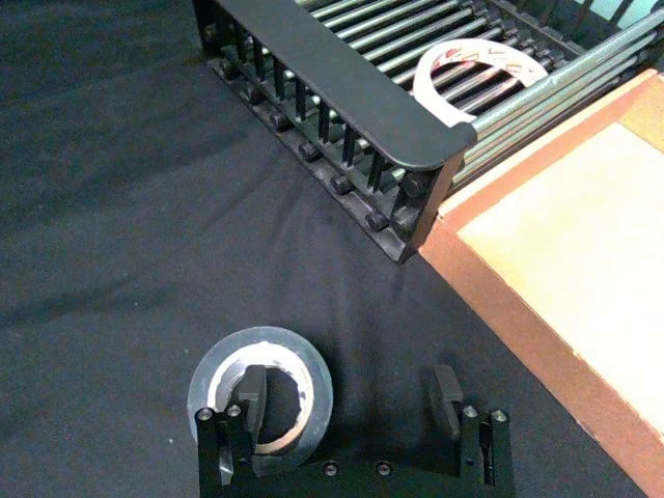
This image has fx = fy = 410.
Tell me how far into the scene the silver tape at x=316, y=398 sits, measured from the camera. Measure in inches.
About 6.8 in from the camera.
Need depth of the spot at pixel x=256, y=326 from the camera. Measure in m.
0.205 m from the camera.
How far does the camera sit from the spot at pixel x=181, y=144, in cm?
The depth is 26.3 cm.
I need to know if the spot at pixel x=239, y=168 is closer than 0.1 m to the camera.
No
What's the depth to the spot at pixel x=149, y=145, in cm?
Its depth is about 26.2 cm.
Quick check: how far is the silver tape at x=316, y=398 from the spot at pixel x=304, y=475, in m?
My estimate is 0.057 m.
